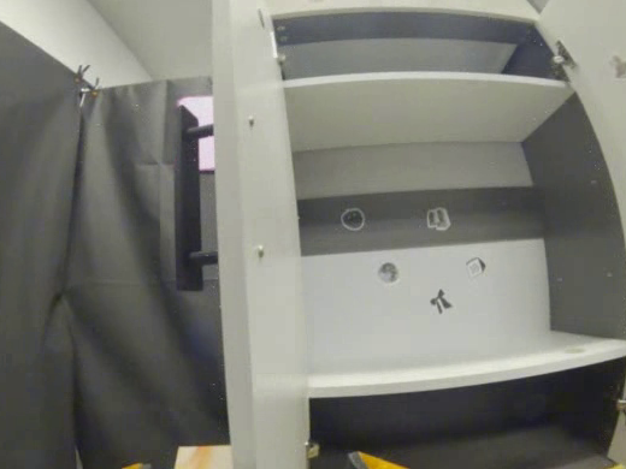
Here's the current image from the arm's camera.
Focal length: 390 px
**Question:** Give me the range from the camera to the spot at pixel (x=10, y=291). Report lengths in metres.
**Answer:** 0.713

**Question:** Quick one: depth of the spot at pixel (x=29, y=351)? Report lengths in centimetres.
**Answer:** 68.7

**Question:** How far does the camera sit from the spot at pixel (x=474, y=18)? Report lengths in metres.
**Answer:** 0.499

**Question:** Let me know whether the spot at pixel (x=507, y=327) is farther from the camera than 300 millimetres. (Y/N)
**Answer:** Y.

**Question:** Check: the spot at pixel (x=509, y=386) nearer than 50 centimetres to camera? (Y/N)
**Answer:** N.

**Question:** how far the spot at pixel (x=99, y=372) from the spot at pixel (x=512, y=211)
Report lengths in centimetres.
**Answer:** 100.7

